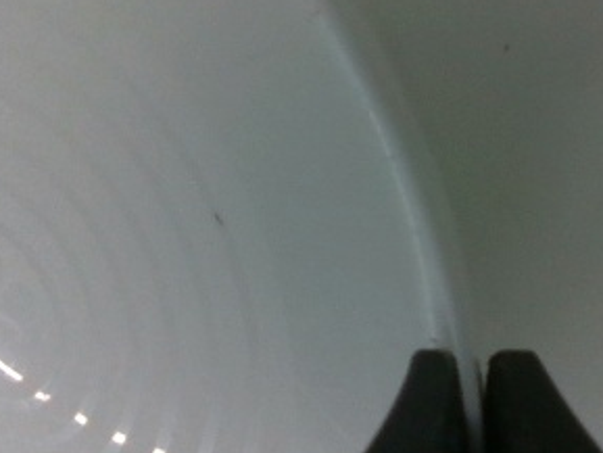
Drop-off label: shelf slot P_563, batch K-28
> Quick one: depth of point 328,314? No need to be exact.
I'd estimate 6in.
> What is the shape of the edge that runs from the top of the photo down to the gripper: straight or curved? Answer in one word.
Curved
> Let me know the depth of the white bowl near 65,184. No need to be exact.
Its depth is about 6in.
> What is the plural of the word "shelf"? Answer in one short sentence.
The plural of "shelf" is "shelves".
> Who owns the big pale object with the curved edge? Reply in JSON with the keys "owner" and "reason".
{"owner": null, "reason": "The photo doesn't show who owns it."}
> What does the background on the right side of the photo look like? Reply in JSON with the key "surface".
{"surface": "plain, dull grey with a slight green tint"}
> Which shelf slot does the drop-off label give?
Shelf slot P_563
